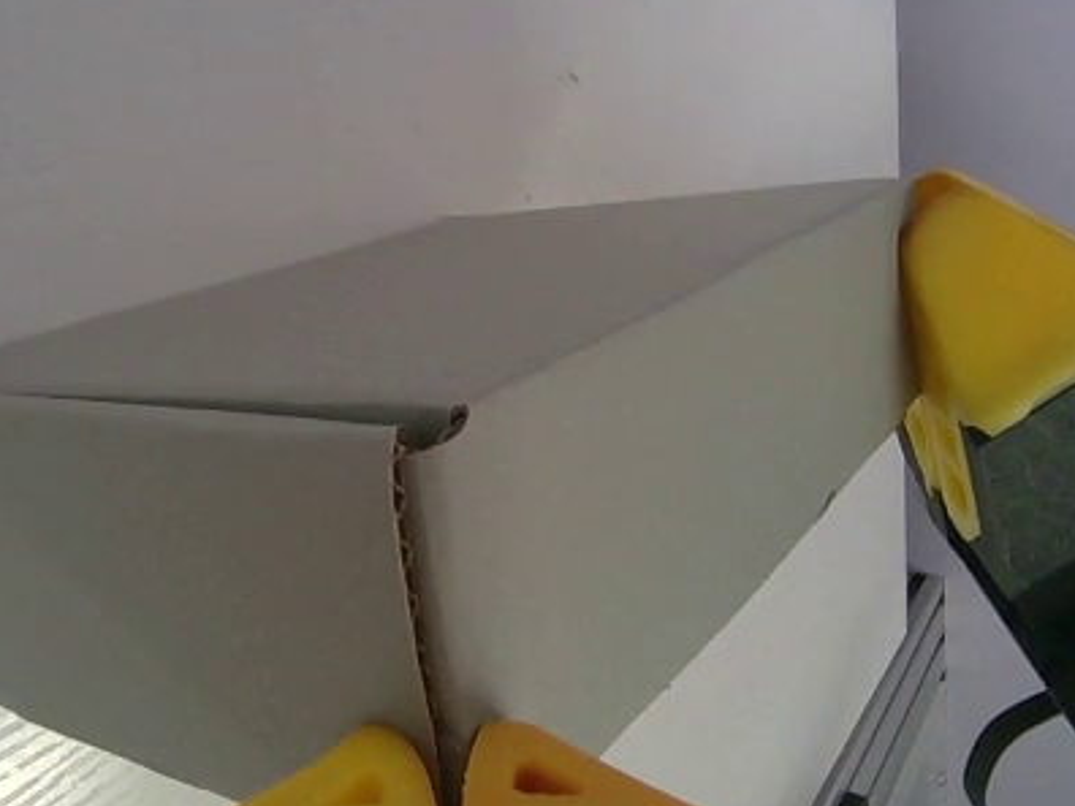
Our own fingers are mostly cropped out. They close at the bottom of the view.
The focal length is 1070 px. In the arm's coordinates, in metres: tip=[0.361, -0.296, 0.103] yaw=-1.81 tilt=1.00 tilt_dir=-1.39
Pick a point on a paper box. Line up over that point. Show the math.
Paper box: pixel (373, 506)
Where the gripper would land: (191, 710)
Offset right in the picture ≈ -0.009 m, after correcting for the viewing angle (in raw pixels, the point is right of the landing spot)
Offset up in the picture ≈ 0.028 m
Picture right, in the arm's axes = (cos(yaw), sin(yaw)) = (cos(-1.81), sin(-1.81)) = (-0.237, -0.972)
Picture up, in the arm's axes = (-sin(yaw), cos(yaw)) = (0.972, -0.237)
Move = offset right · picture right + offset up · picture up = -0.009 · (-0.237, -0.972) + 0.028 · (0.972, -0.237) = (0.029, 0.002) m
Goal = tip + move = (0.361, -0.296) + (0.029, 0.002) = (0.390, -0.294) m
Distance to move = √(0.029² + 0.002²) = 0.029 m
Lined up already (within 0.02 m)? 0.029 ≥ 0.02, so no
